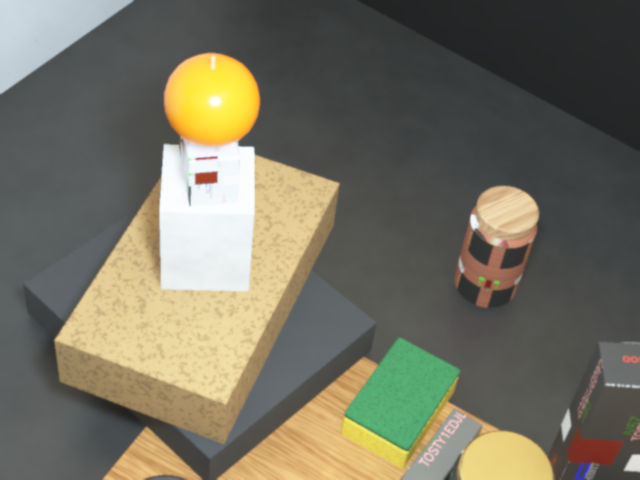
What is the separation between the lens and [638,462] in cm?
101.0

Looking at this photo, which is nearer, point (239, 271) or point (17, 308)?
point (239, 271)

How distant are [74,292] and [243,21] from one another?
1.520 ft

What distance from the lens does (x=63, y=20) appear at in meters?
1.344

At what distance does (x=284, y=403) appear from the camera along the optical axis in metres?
1.055

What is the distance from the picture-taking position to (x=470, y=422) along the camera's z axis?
1016 millimetres

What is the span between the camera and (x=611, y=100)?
132.7cm

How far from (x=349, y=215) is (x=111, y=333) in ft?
1.099

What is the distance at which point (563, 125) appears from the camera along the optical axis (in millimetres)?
1363

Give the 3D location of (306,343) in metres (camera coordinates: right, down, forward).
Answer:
(-0.012, 0.091, 1.086)

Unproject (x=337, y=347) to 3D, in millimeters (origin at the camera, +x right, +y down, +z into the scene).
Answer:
(15, 94, 1086)

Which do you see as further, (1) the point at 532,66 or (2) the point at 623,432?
(1) the point at 532,66

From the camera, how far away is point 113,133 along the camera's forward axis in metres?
1.296

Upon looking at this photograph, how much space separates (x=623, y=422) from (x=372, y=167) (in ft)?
1.433

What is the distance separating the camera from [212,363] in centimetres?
99.0

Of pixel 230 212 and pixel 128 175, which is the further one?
pixel 128 175

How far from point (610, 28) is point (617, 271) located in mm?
252
